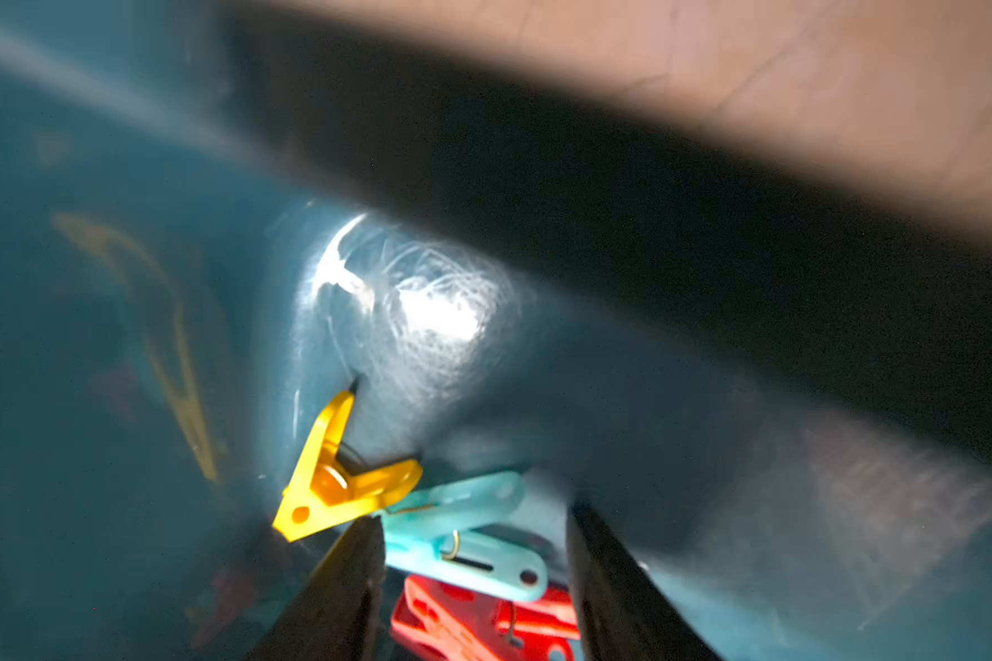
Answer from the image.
1. How far is the blue clothespin seen at [435, 547] from the end of the gripper fingers?
13mm
2. How close are the fingertips to the red clothespin seen at [447, 626], distance-wise?
31mm
3. Give the distance from the end effector fingertips to the yellow clothespin seen at [328, 496].
41mm
